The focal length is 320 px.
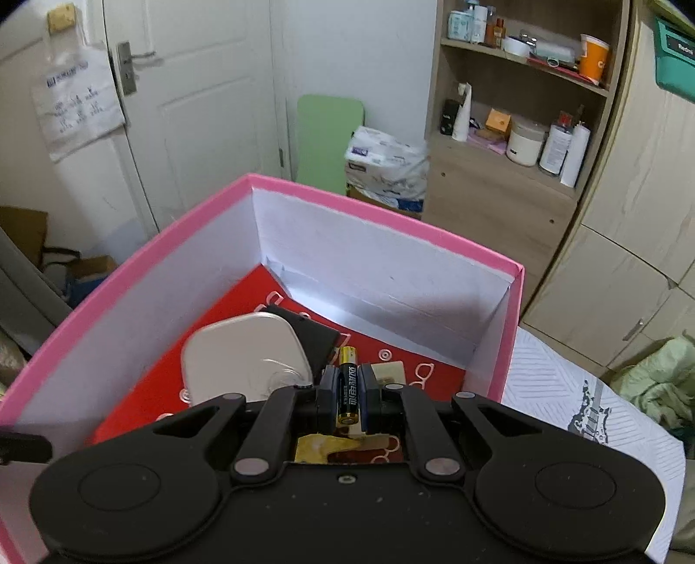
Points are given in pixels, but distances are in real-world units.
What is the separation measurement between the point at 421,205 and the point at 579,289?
661mm

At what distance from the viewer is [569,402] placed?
22.3 centimetres

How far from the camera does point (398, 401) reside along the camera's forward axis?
9.4 centimetres

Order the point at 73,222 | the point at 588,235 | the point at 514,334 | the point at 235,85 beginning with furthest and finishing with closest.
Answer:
the point at 235,85
the point at 73,222
the point at 588,235
the point at 514,334

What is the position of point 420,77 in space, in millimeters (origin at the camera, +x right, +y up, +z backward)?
(284, 847, -997)

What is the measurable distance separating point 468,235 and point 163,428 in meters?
1.036

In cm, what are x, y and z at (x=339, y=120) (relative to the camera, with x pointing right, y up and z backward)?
(-2.7, 80.7, -129.4)

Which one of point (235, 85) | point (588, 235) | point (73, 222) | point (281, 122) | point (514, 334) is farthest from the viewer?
point (281, 122)

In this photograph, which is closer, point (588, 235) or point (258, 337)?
point (258, 337)

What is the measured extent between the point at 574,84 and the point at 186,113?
4.496 feet

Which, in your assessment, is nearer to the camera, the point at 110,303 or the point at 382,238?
the point at 110,303

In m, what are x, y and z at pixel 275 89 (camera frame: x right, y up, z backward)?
(-0.337, 1.013, -1.288)

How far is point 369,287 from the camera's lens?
0.801 feet

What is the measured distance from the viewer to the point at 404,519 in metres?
0.043

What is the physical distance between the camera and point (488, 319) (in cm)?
20.4

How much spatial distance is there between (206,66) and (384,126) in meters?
0.790

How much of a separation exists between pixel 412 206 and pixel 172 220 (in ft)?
3.231

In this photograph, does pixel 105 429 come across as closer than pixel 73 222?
Yes

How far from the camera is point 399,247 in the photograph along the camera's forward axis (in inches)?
8.07

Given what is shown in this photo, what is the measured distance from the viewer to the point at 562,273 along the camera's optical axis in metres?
0.807

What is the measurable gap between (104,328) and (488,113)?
1.102 meters

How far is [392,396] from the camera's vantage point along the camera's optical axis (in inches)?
3.82

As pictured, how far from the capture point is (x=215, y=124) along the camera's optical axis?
113.0cm
